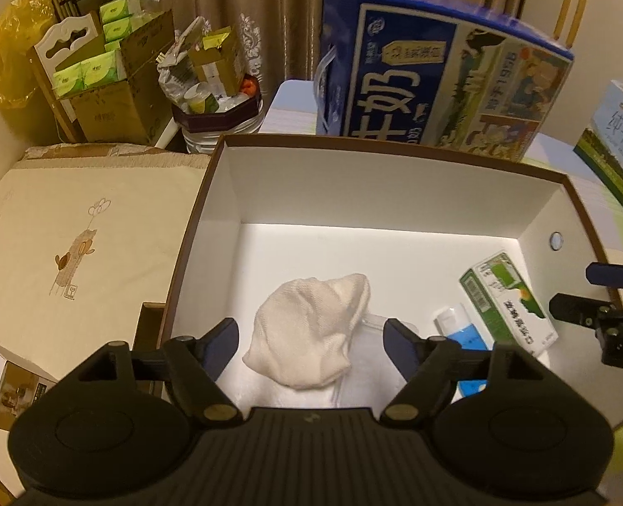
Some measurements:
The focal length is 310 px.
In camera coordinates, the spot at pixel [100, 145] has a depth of 81.9 cm.
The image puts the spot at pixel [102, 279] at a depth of 57.9 cm.
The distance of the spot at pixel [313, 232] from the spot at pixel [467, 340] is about 18.5 cm.
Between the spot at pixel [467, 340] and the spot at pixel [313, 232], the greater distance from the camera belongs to the spot at pixel [313, 232].
